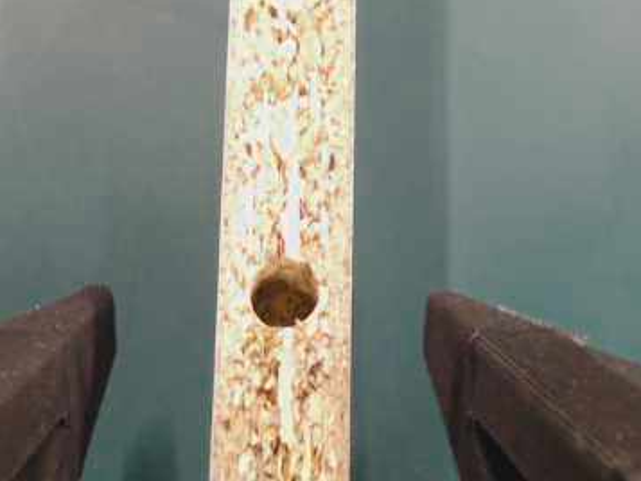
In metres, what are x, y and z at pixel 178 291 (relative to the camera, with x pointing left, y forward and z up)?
(0.022, 0.178, -0.008)

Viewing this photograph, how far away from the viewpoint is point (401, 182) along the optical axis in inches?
7.26

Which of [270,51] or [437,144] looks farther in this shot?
[437,144]

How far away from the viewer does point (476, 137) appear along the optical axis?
187 mm

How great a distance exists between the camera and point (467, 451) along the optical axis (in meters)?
0.141

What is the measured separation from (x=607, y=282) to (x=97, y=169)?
8.3cm

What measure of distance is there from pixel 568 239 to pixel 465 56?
0.034 m

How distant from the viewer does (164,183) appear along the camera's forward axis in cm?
18.2

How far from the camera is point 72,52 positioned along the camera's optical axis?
18.7 cm

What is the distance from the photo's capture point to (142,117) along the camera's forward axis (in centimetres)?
18.5

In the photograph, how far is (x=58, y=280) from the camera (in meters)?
0.177

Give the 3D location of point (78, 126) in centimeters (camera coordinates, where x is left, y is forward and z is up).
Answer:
(3.9, 18.4, 1.9)

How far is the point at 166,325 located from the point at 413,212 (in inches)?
1.70

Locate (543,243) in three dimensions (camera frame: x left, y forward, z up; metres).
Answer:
(-0.035, 0.183, 0.000)

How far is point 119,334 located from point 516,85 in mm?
76

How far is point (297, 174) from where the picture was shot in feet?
0.446

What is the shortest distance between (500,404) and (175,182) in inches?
3.13

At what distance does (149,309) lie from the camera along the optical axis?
177mm

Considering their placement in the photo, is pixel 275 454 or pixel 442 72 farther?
pixel 442 72
